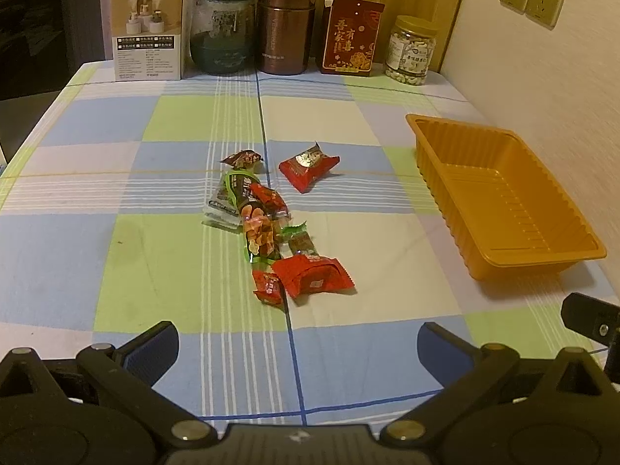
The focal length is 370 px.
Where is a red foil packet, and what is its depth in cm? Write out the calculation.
Pixel: (301, 169)
Endpoints: (289, 181), (322, 151)
Size in the image = sqrt((322 - 289)^2 + (181 - 151)^2) = 45 px
Actual size: about 5.4 cm
Depth = focal length * actual size / size in the image = 370 * 5.4 / 45 = 44.4 cm
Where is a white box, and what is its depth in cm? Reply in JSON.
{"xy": [151, 12], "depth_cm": 51.6}
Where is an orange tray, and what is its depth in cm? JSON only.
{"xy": [511, 220], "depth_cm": 45.6}
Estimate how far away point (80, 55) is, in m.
0.705
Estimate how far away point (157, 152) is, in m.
0.466
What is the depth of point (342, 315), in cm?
33.0
